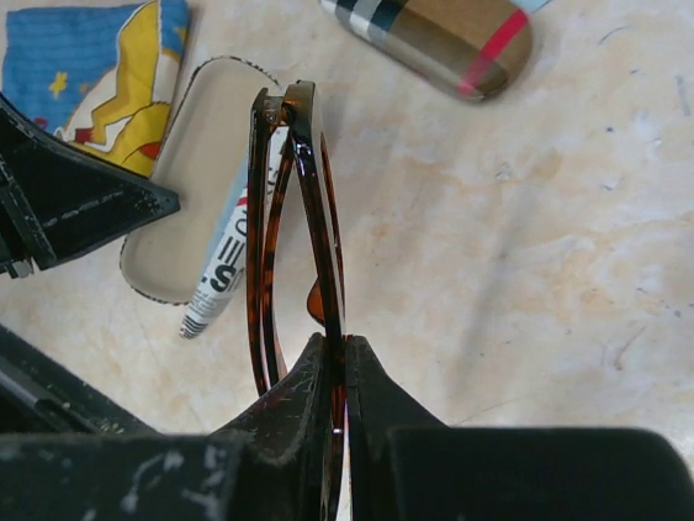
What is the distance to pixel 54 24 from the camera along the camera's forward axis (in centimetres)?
48.8

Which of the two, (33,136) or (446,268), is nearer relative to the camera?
(33,136)

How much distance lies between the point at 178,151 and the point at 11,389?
33.1 centimetres

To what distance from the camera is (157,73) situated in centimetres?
41.8

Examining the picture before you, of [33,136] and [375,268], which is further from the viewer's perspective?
[375,268]

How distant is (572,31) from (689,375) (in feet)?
0.686

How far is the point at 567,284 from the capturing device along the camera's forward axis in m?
0.273

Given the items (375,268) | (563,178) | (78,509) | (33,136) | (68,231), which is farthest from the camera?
(375,268)

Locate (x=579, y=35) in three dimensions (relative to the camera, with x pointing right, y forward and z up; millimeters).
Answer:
(141, 291, 136)

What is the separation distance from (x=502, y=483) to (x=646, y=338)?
10.56 inches

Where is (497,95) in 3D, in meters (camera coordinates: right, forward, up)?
(0.096, 0.308, 0.104)

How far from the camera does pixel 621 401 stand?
0.827 ft

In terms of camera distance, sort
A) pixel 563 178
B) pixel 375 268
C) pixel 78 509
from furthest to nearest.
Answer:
pixel 375 268
pixel 563 178
pixel 78 509

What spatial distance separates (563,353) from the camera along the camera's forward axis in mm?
268

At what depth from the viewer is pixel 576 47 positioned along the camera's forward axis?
29.1cm

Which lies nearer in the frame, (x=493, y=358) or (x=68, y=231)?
(x=68, y=231)

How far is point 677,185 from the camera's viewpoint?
257 mm

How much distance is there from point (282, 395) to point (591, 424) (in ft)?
0.746

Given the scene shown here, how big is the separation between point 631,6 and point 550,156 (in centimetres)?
9.7

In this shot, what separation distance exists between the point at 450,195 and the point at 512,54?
8.9 centimetres

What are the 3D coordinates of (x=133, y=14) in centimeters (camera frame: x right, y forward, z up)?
(-19.0, 43.8, 21.9)

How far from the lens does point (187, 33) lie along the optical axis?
0.438m

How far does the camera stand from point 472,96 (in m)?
0.292
